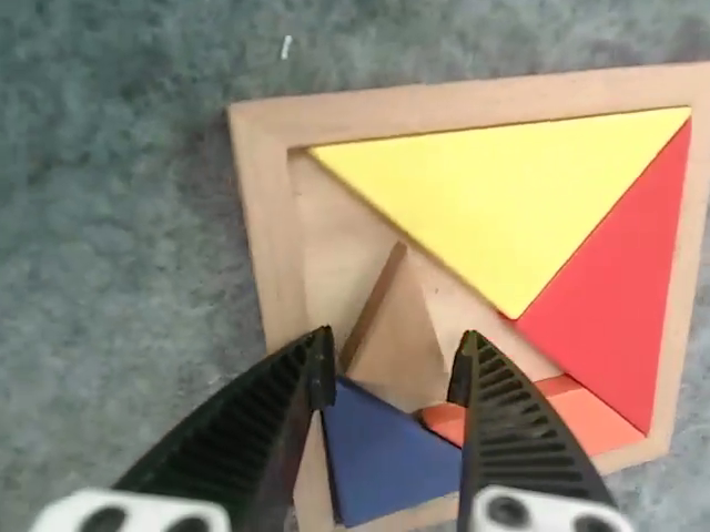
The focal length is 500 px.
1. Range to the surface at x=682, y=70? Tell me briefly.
13.0 centimetres.
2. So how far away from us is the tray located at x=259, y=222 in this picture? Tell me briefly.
Roughly 11.1 centimetres from the viewpoint.
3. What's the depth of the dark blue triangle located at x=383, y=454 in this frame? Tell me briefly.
Close to 13.9 centimetres.
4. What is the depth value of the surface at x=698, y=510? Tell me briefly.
Maybe 21.5 centimetres.
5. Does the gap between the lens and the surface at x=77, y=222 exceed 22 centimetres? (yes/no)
no
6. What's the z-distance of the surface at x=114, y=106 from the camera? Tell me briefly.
I'd estimate 10.3 centimetres.
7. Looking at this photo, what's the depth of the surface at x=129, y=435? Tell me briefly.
I'd estimate 12.7 centimetres.
